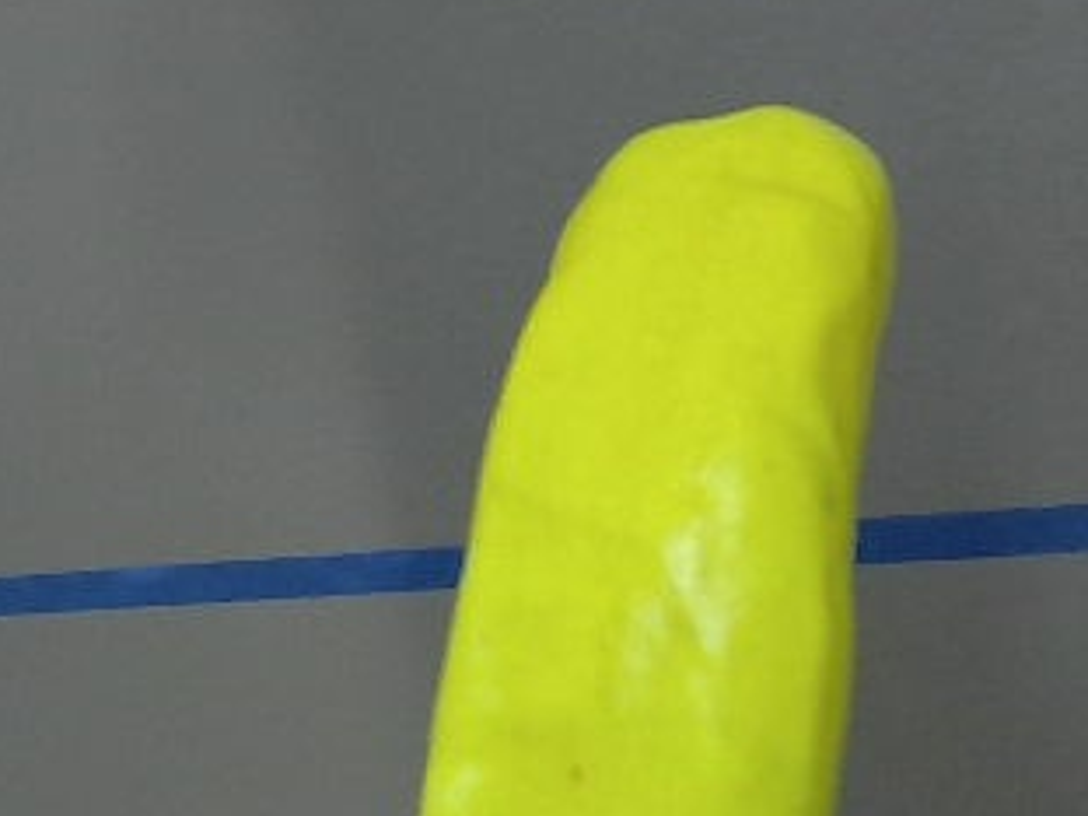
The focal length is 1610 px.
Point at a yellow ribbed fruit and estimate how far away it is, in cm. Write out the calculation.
Position in the image: (648, 670)
Edge pixels: (437, 714), (837, 758)
Apparent size = √((837 − 437)² + (758 − 714)²) = 402 px
Real size ≈ 3.4 cm
Depth = focal length × real size ÷ apparent size = 1610 × 3.4 ÷ 402 = 13.6 cm
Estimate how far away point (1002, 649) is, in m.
0.341
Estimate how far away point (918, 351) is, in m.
0.345
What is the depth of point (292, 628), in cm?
39.4
